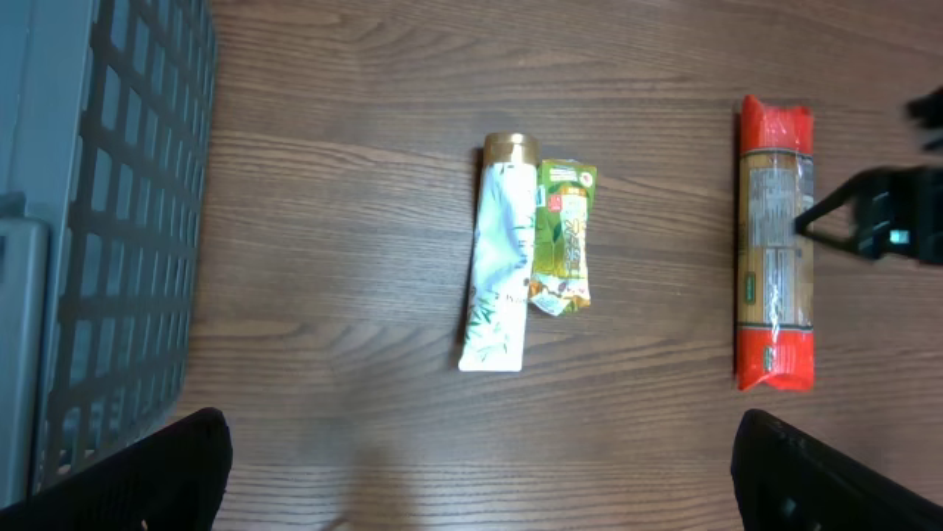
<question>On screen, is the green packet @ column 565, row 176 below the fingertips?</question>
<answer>No.</answer>
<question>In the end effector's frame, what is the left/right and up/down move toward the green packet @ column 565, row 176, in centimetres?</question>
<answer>Right: 8.2 centimetres, down: 4.4 centimetres.</answer>
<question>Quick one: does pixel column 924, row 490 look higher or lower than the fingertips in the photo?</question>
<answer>Lower.</answer>
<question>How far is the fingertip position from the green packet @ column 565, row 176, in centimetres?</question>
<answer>Approximately 36.6 centimetres.</answer>
